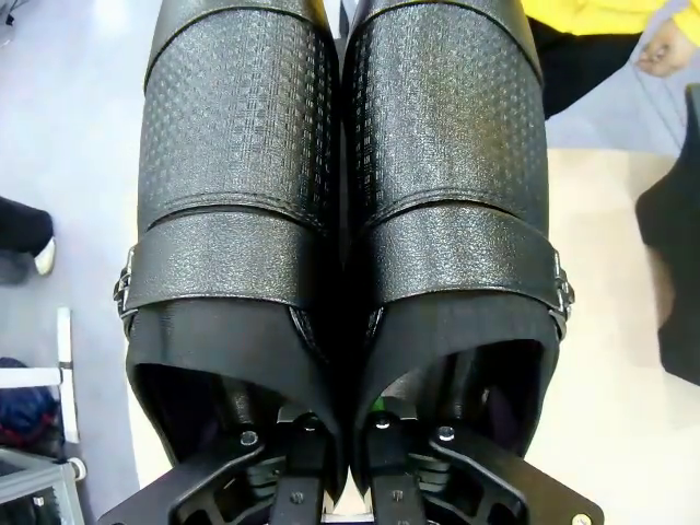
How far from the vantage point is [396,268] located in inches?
4.15

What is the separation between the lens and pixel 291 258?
4.09 inches

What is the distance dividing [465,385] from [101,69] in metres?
2.03

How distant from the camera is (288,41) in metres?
0.11

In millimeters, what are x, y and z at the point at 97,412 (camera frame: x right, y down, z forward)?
(-904, 519, 1159)

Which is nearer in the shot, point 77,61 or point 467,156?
point 467,156

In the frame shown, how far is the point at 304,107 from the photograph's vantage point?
11.4cm

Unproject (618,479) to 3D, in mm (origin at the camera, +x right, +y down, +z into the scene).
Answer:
(243, 191, 262)

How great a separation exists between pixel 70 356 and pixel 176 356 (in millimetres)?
1519

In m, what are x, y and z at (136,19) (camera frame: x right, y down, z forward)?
(-1.061, -1.240, 1.491)

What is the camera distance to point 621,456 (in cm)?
26.6

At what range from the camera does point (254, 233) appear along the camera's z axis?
0.10m

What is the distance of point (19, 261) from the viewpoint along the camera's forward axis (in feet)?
4.21

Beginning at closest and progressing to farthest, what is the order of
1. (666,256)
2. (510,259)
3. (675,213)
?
(510,259), (675,213), (666,256)

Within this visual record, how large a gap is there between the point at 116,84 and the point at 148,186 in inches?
70.82

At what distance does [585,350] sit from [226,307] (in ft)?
1.00

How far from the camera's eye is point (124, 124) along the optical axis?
1.36 metres

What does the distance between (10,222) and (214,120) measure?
1.52m

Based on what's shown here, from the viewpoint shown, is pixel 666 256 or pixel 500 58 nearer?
pixel 500 58

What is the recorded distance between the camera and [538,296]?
0.10 meters

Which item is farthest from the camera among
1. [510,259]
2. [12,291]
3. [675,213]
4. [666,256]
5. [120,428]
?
[12,291]

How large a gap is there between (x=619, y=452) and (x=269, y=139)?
1.204 feet

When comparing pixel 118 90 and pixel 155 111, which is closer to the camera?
pixel 155 111
